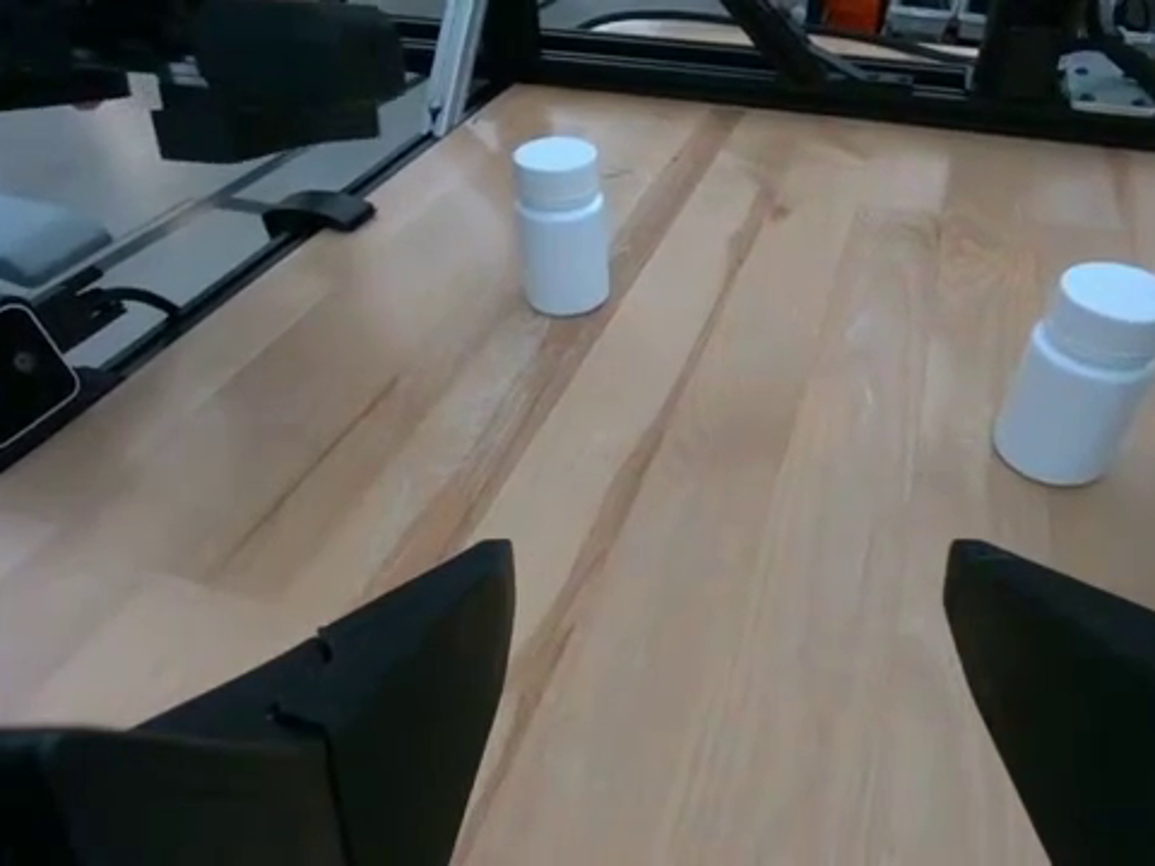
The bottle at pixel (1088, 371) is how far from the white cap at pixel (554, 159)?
21.6 centimeters
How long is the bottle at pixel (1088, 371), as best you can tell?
7.8 centimeters
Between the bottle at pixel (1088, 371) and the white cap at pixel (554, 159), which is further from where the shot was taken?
the white cap
